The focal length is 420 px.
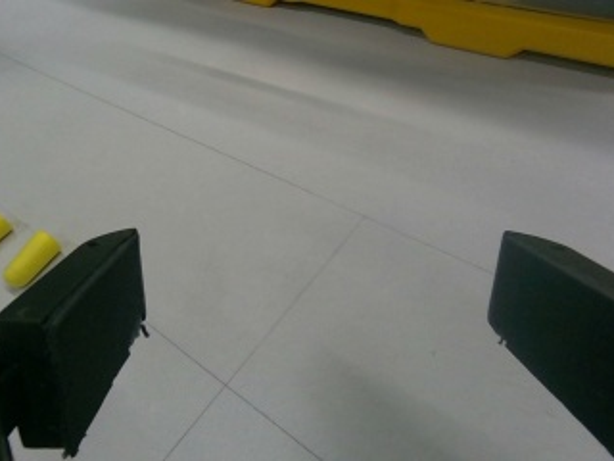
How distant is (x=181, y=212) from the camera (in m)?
0.197

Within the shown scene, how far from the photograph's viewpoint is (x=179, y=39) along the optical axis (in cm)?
31.8

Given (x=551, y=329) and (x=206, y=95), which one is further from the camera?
(x=206, y=95)

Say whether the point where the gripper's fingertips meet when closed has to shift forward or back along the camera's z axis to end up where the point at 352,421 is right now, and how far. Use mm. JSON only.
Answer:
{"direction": "forward", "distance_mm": 21}

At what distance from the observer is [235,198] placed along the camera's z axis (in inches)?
7.94

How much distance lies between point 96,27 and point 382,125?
27.2 cm

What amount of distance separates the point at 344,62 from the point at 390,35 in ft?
0.161

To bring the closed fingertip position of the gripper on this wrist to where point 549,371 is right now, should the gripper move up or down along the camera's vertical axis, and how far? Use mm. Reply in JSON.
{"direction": "down", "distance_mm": 20}

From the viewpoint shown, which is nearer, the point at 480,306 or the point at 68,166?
the point at 480,306

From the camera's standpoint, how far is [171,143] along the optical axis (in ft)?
0.764

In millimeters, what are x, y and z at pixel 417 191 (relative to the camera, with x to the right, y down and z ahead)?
(52, -19, 201)

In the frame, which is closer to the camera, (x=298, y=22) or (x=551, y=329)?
(x=551, y=329)

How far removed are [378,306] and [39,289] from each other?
12.1 centimetres

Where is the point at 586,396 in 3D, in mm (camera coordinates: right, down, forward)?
(47, 28, 74)

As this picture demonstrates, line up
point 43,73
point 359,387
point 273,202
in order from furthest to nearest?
point 43,73, point 273,202, point 359,387

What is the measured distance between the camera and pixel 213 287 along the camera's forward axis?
0.168m

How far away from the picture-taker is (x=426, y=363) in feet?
0.479

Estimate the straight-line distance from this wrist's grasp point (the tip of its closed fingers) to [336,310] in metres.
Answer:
0.055

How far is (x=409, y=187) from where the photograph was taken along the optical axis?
203mm

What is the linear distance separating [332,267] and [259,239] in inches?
1.39

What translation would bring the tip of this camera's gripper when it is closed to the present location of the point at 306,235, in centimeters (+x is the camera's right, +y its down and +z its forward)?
(-0.1, -0.4, 7.3)

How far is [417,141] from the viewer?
0.737 feet

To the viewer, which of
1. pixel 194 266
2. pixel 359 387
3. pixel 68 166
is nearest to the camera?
pixel 359 387

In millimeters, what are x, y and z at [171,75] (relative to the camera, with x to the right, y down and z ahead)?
(-94, -107, 282)

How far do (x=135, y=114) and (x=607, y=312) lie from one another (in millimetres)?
256

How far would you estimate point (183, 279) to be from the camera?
0.563 feet

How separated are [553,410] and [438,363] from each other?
1.41 inches
